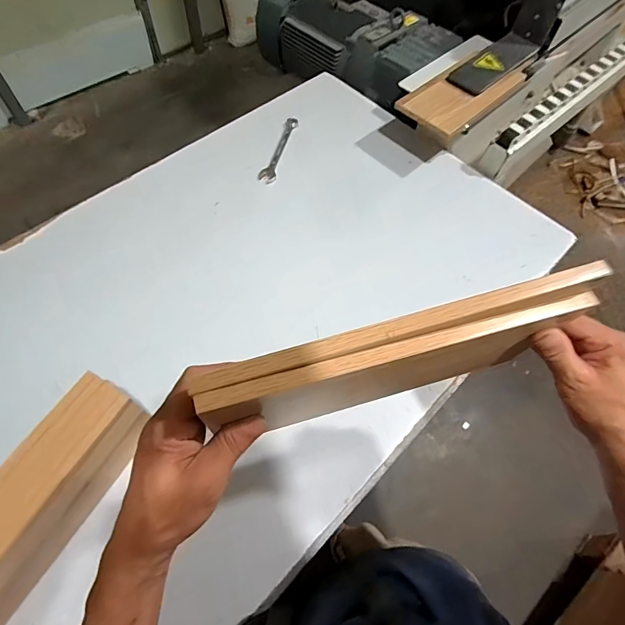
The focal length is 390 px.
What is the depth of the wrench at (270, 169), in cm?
82.8
